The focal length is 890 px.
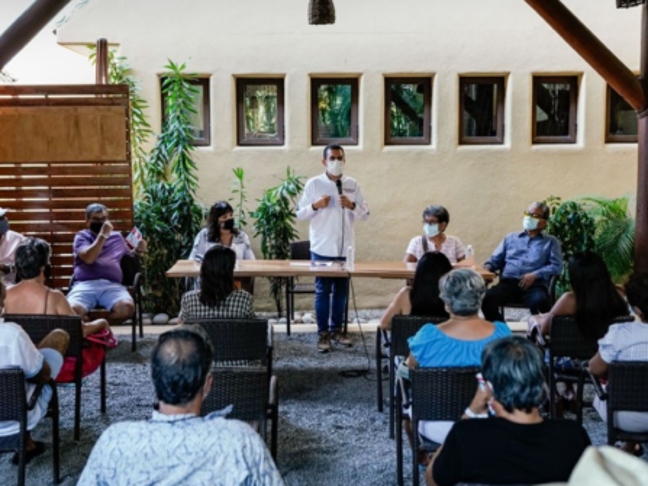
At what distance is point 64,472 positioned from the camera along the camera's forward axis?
4679mm

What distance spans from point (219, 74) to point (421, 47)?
2.26 m

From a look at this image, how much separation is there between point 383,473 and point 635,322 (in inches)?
59.0

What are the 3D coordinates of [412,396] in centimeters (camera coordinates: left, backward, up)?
(-39, -391, -68)

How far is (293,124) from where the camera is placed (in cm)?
996

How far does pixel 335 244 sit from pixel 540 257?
1705 millimetres

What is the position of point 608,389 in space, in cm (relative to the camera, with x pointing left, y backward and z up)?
(-127, -399, -66)

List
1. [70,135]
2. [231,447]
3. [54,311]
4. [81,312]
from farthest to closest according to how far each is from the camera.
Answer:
[70,135] → [81,312] → [54,311] → [231,447]

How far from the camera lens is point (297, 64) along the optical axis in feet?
32.3

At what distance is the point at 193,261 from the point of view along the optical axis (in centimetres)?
730

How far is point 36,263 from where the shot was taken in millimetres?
5252

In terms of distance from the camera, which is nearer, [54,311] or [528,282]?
[54,311]

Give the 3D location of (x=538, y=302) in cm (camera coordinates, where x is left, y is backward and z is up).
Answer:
(-174, -722, -48)

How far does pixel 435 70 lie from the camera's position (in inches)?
389

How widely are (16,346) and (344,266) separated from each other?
3401mm

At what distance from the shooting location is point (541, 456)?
270 centimetres

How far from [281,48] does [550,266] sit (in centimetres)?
415

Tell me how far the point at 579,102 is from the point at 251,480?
8.37 meters

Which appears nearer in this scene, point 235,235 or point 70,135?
point 235,235

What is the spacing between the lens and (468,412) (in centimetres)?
320

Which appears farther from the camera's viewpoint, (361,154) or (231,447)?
(361,154)

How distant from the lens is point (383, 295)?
10234mm

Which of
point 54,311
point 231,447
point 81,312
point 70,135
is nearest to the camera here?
point 231,447
